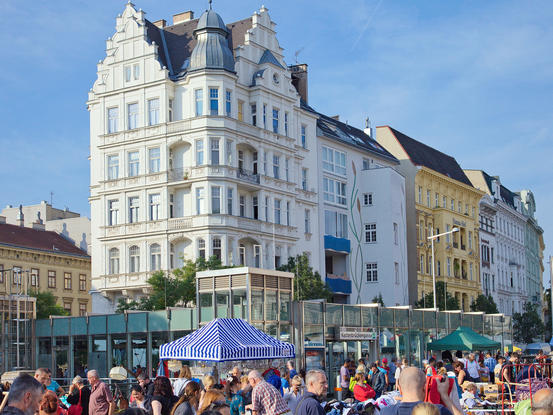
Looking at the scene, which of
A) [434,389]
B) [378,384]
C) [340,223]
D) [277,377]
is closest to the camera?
[434,389]

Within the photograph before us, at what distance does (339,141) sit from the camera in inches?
2300

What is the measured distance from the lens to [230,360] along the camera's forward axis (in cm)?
1869

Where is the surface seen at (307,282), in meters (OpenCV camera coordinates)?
(1.78, 4.33, 44.66)

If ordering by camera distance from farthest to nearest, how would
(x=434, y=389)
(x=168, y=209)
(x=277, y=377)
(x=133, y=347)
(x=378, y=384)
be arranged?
(x=168, y=209), (x=133, y=347), (x=378, y=384), (x=277, y=377), (x=434, y=389)

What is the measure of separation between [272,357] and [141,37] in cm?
3360

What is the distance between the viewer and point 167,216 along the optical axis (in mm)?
46110

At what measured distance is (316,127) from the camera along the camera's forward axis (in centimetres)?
5590

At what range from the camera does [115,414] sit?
7.57m

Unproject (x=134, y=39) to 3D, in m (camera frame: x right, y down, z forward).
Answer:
(-8.95, -10.60, 49.03)

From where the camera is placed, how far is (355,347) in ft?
109

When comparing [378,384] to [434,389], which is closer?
[434,389]

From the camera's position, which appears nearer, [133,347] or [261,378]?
[261,378]

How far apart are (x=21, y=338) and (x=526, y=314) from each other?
57304mm

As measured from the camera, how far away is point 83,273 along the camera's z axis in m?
70.1

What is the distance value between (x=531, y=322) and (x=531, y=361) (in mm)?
55931

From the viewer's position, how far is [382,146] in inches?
2731

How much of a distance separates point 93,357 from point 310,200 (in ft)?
76.2

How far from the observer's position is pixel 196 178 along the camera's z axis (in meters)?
45.7

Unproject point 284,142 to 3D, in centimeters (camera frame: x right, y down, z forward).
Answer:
(52, -428, 5122)

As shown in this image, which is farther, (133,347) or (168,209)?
(168,209)

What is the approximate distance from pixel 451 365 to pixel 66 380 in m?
15.9

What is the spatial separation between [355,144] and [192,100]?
57.6ft
